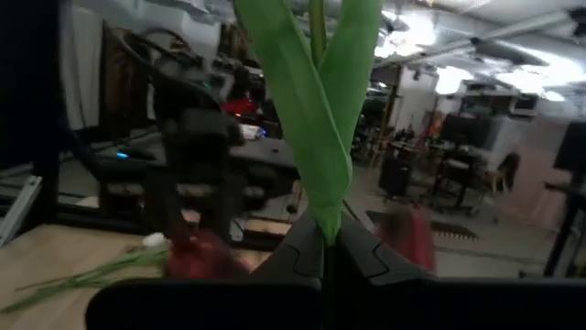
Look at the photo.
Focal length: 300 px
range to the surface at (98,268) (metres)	0.541
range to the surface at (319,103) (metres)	0.087
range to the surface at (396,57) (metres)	4.976
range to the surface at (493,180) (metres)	4.355
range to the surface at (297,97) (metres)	0.088
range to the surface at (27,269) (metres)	0.507
